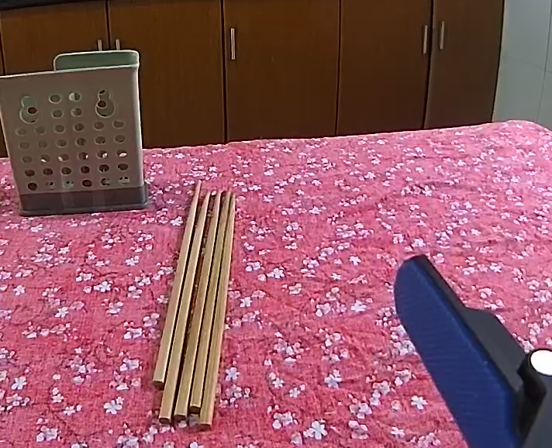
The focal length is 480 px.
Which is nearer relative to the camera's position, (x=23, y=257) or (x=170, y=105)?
(x=23, y=257)

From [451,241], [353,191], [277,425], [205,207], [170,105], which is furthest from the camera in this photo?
[170,105]

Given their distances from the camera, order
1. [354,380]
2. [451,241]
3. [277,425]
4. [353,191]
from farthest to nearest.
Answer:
[353,191], [451,241], [354,380], [277,425]

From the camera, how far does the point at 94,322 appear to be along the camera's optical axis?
1.050 feet

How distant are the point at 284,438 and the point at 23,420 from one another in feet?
0.49

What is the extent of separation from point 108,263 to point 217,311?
0.11 m

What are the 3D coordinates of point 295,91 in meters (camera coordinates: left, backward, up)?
(-0.077, -1.685, 0.472)

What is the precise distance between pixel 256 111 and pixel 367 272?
4.562 feet

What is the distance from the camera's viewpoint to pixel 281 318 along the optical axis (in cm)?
33.8

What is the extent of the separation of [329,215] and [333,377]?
203mm

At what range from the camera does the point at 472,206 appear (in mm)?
483

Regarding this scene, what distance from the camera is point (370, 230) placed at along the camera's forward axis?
43.8 cm

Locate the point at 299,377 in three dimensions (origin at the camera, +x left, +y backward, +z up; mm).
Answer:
(-17, -293, -98)

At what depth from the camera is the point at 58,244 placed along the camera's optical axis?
0.39 meters

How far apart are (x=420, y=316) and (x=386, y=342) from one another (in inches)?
8.83

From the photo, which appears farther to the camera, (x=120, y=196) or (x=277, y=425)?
(x=120, y=196)

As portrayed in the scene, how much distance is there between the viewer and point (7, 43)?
1.34 meters

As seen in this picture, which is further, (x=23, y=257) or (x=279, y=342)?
(x=23, y=257)

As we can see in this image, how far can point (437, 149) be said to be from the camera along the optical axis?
611 mm

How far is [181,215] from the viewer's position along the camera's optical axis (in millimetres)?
453

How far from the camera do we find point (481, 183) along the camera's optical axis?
0.53m

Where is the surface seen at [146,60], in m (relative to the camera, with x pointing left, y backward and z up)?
(0.432, -1.496, 0.543)

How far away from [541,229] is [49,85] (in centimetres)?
49.0
